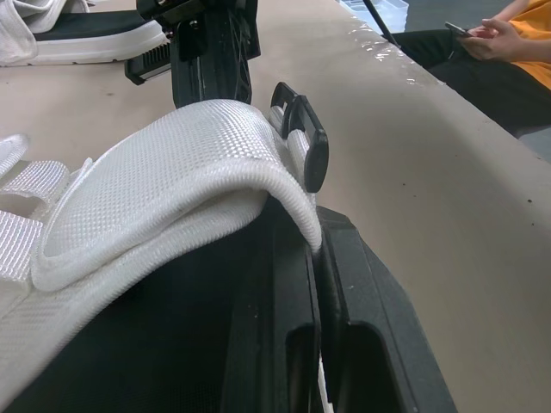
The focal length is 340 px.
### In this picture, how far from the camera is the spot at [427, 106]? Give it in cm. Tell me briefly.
Seen from the camera, the spot at [427, 106] lies at a depth of 21.9 centimetres.

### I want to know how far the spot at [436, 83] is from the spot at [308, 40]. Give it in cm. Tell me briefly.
distance from the spot at [436, 83] to the spot at [308, 40] is roughly 14.8 centimetres

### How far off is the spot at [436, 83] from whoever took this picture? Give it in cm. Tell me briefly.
Seen from the camera, the spot at [436, 83] lies at a depth of 24.5 centimetres.

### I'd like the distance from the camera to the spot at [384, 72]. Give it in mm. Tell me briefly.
Relative to the camera, the spot at [384, 72] sits at a depth of 264 millimetres.

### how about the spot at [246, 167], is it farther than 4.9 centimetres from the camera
yes

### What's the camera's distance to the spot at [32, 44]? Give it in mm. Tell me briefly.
Along the camera's viewing axis, the spot at [32, 44] is 328 millimetres out.

